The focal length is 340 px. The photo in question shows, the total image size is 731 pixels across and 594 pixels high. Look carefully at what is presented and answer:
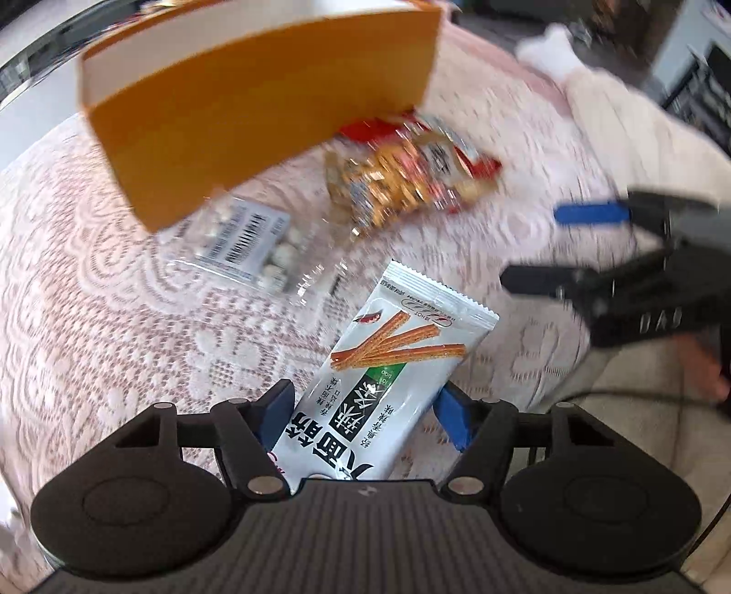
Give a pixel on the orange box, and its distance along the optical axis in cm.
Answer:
[256, 101], 17.5 cm

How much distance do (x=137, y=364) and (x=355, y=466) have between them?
135 millimetres

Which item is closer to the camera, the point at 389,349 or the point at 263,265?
the point at 389,349

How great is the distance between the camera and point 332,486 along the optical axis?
61 millimetres

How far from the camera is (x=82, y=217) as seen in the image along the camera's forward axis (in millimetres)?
200

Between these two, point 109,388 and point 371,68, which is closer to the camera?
point 109,388

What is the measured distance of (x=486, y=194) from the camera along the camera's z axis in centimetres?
23.9

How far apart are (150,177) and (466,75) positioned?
37.4 centimetres

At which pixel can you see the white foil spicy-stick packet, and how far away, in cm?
[388,379], 12.7 cm

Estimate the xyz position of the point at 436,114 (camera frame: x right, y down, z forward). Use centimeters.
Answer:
(6.5, -18.2, 28.4)

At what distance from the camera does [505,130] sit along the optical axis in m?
0.29

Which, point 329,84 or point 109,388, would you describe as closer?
point 109,388

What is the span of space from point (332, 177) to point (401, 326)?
137 mm

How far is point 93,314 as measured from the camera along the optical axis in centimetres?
16.7

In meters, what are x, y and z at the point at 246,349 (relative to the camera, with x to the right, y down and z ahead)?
(-0.064, 0.023, 0.171)

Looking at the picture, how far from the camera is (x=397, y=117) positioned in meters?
0.25

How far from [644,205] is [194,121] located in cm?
27.6

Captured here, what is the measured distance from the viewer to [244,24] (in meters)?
0.26

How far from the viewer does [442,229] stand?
8.60 inches
